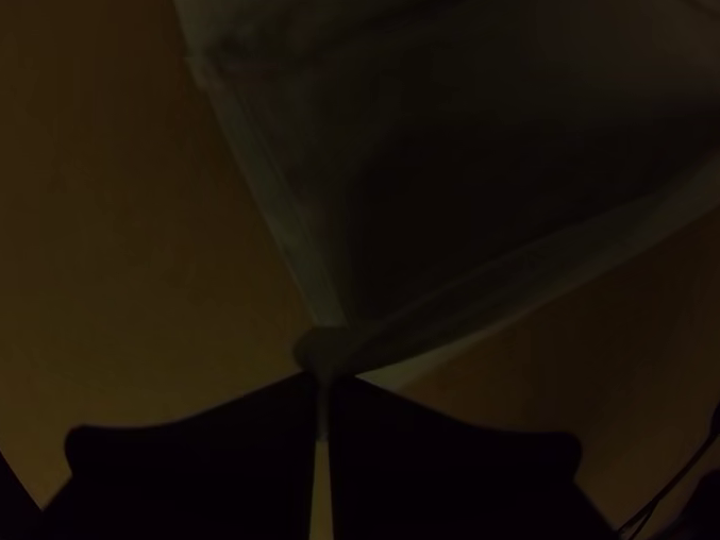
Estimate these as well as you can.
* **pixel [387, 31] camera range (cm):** 14.3
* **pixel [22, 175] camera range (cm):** 15.0
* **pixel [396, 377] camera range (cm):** 16.0
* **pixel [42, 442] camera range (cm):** 15.9
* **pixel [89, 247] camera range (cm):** 15.8
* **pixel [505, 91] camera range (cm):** 15.1
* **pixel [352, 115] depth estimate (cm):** 14.8
